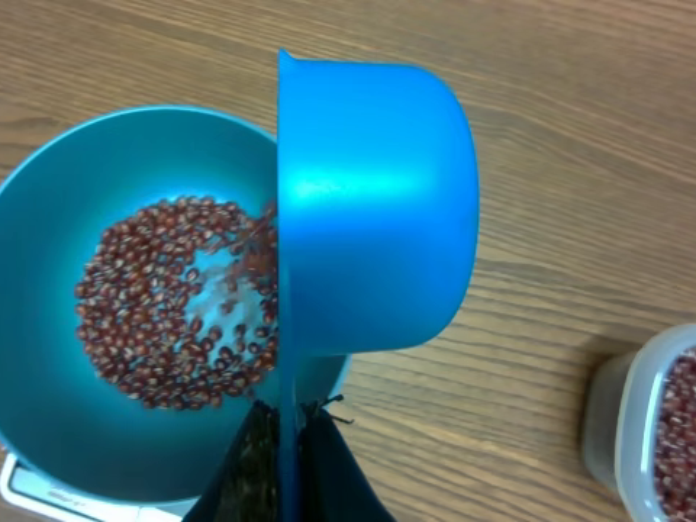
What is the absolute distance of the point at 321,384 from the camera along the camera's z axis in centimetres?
20.7

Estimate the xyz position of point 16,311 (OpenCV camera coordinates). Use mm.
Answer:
(-154, 23, 204)

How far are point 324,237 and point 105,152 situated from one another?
0.168m

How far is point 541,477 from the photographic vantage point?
0.301 m

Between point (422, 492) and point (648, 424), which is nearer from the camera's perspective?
point (648, 424)

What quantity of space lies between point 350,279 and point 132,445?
0.174 meters

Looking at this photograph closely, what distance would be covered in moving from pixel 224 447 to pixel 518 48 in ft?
1.082

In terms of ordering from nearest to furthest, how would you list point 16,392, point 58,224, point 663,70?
point 16,392 < point 58,224 < point 663,70

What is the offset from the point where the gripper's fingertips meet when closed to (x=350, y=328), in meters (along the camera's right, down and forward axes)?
(0.010, -0.020, 0.006)

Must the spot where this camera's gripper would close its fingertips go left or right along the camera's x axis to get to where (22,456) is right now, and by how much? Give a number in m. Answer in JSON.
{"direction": "left", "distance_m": 0.117}

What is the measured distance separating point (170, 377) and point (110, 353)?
0.110 feet

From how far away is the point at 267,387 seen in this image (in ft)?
0.797

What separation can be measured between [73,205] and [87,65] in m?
0.140

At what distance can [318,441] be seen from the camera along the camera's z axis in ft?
0.244

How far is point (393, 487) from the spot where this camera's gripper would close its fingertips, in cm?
22.1

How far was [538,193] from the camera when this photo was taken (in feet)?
1.093

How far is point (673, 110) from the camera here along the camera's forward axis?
359mm

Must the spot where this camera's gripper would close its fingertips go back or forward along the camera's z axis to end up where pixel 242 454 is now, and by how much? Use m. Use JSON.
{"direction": "back", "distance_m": 0.026}

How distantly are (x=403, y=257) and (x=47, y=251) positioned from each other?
205 millimetres

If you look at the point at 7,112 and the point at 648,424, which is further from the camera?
the point at 7,112

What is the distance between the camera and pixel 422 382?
300 mm

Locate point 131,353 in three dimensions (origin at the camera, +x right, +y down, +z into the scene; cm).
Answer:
(-11.3, 4.8, 23.5)

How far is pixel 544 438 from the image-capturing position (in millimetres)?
305

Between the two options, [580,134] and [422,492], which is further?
[580,134]

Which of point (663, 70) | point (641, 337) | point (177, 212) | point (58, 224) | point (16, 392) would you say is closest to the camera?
point (16, 392)

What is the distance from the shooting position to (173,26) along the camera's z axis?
316 mm

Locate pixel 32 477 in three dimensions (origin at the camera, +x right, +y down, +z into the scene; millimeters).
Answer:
(-175, 120, 243)
